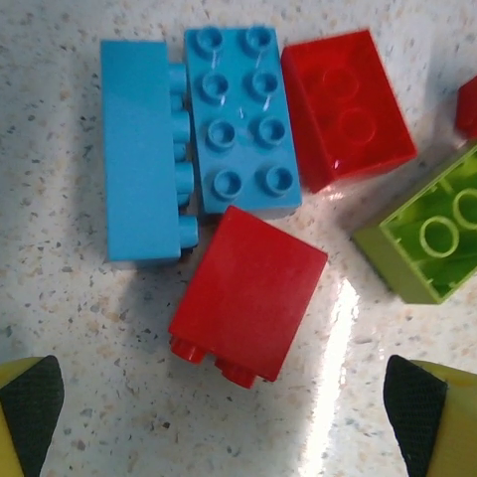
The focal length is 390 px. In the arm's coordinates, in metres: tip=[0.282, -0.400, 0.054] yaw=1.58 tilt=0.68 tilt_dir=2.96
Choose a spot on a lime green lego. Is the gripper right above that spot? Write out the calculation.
Lime green lego: pixel (431, 240)
Spot straight below the gripper: (217, 373)
Error right in the picture ~ 0.074 m
Error up in the picture ~ 0.040 m
Picture right, in the arm's axes = (cos(yaw), sin(yaw)) = (cos(1.58), sin(1.58)) = (-0.009, 1.000)
Picture up, in the arm's axes = (-sin(yaw), cos(yaw)) = (-1.000, -0.009)
Move = error right * picture right + error up * picture up = 0.074 * (-0.009, 1.000) + 0.040 * (-1.000, -0.009) = (-0.041, 0.074) m
Goal = tip + move = (0.282, -0.400) + (-0.041, 0.074) = (0.241, -0.326) m
Distance to move = sqrt((-0.041)**2 + 0.074**2) = 0.085 m
Lined up (within 0.02 m)? 0.085 >= 0.02, so no
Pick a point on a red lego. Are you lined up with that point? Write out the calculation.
Red lego: pixel (239, 313)
Spot straight below the gripper: (217, 373)
Error right in the picture ~ 0.005 m
Error up in the picture ~ 0.016 m
Picture right, in the arm's axes = (cos(yaw), sin(yaw)) = (cos(1.58), sin(1.58)) = (-0.009, 1.000)
Picture up, in the arm's axes = (-sin(yaw), cos(yaw)) = (-1.000, -0.009)
Move = error right * picture right + error up * picture up = 0.005 * (-0.009, 1.000) + 0.016 * (-1.000, -0.009) = (-0.016, 0.005) m
Goal = tip + move = (0.282, -0.400) + (-0.016, 0.005) = (0.266, -0.395) m
Distance to move = sqrt((-0.016)**2 + 0.005**2) = 0.017 m
Lined up (within 0.02 m)? 0.017 < 0.02, so yes
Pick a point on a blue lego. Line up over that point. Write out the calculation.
Blue lego: pixel (146, 119)
Spot straight below the gripper: (217, 373)
Error right in the picture ~ -0.021 m
Error up in the picture ~ 0.069 m
Picture right, in the arm's axes = (cos(yaw), sin(yaw)) = (cos(1.58), sin(1.58)) = (-0.009, 1.000)
Picture up, in the arm's axes = (-sin(yaw), cos(yaw)) = (-1.000, -0.009)
Move = error right * picture right + error up * picture up = -0.021 * (-0.009, 1.000) + 0.069 * (-1.000, -0.009) = (-0.069, -0.022) m
Goal = tip + move = (0.282, -0.400) + (-0.069, -0.022) = (0.213, -0.422) m
Distance to move = sqrt((-0.069)**2 + (-0.022)**2) = 0.072 m
Lined up already (within 0.02 m)? 0.072 >= 0.02, so no
